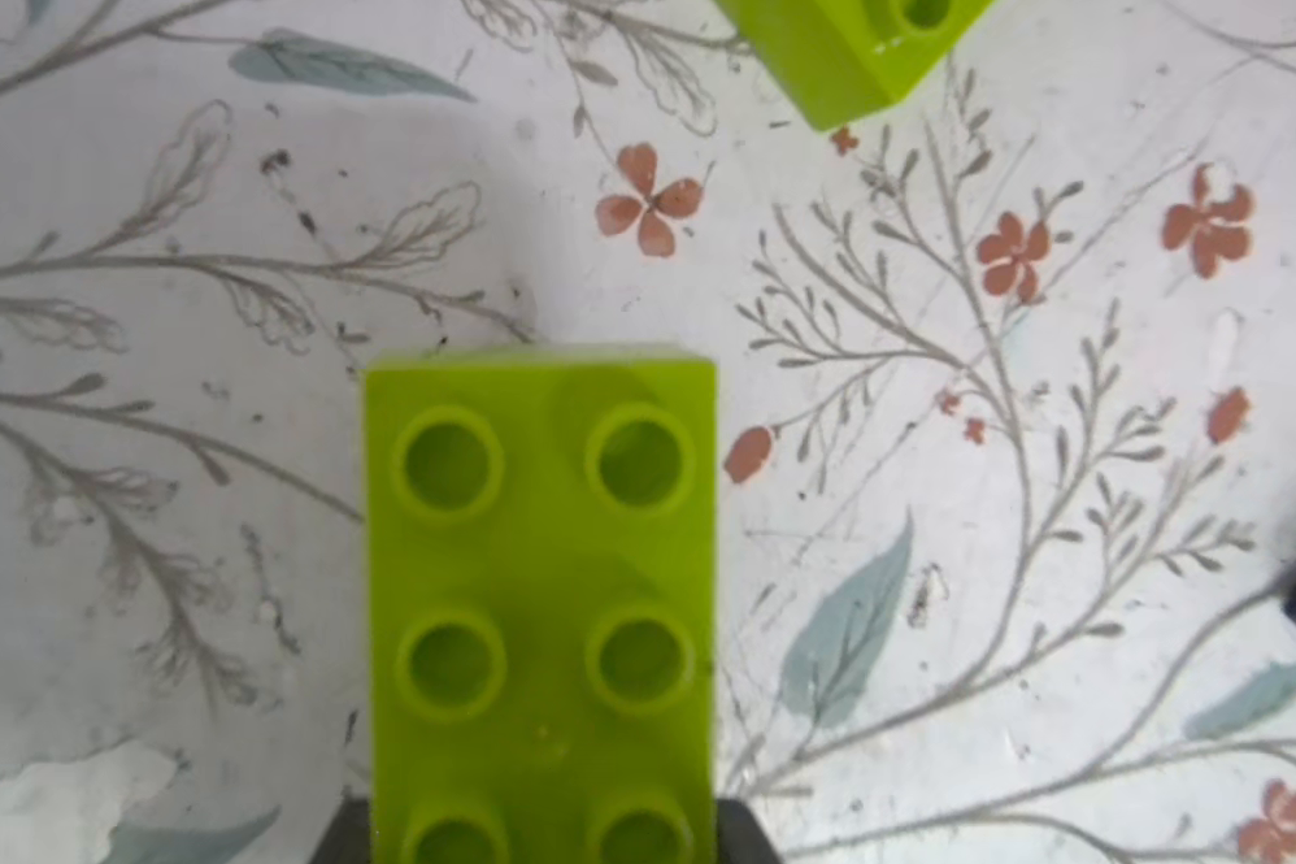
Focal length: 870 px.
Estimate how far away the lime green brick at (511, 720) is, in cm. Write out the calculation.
Real size: about 2.9 cm
Endpoints: (373, 720), (710, 720)
Size in pixels = 710 - 373 = 337 px
Depth = focal length * real size / size in pixels = 870 * 2.9 / 337 = 7.5 cm
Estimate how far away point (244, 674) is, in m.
0.107
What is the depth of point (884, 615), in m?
0.124
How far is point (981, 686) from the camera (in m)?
0.128
